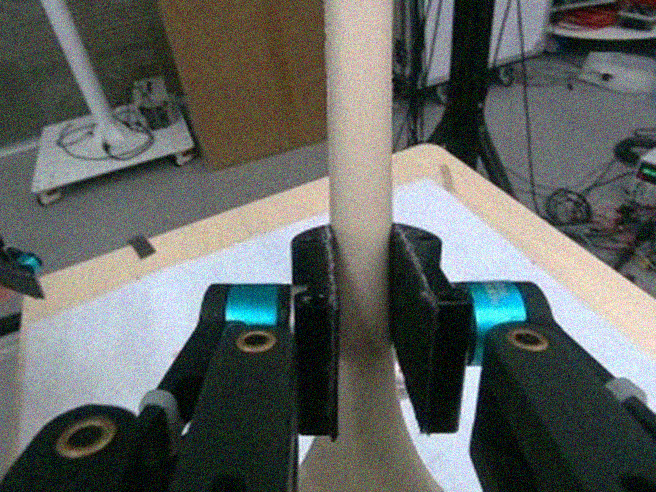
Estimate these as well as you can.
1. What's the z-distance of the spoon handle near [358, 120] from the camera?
The spoon handle near [358, 120] sits 0.3 feet from the camera.
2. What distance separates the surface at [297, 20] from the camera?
In this image, the depth of the surface at [297, 20] is roughly 5.7 feet.
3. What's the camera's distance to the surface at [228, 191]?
In camera coordinates, the surface at [228, 191] has a depth of 6.0 feet.
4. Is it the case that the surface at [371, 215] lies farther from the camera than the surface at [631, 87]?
no
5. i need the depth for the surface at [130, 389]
The surface at [130, 389] appears at a camera distance of 1.4 feet.
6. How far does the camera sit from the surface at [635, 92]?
The z-distance from the camera to the surface at [635, 92] is 7.1 feet.
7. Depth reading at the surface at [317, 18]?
The estimated depth of the surface at [317, 18] from the camera is 5.8 feet.
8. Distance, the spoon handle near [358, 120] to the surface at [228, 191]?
The straight-line distance between the spoon handle near [358, 120] and the surface at [228, 191] is 5.9 feet.
